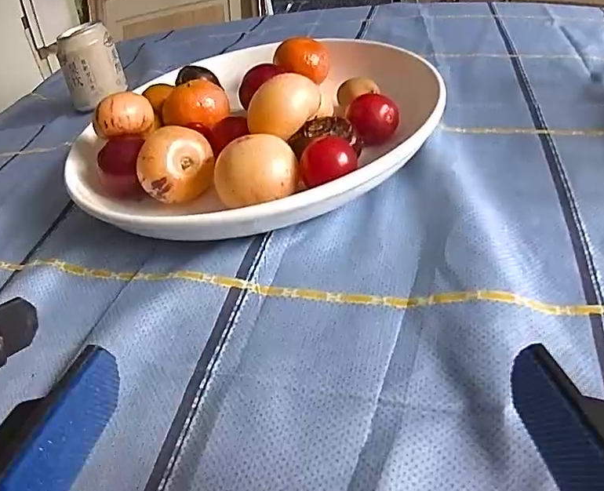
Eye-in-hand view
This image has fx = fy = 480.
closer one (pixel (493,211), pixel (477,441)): pixel (477,441)
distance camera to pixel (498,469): 139 mm
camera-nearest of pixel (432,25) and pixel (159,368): pixel (159,368)
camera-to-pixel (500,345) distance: 176 mm
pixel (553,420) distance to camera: 89 mm
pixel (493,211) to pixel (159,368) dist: 182 mm
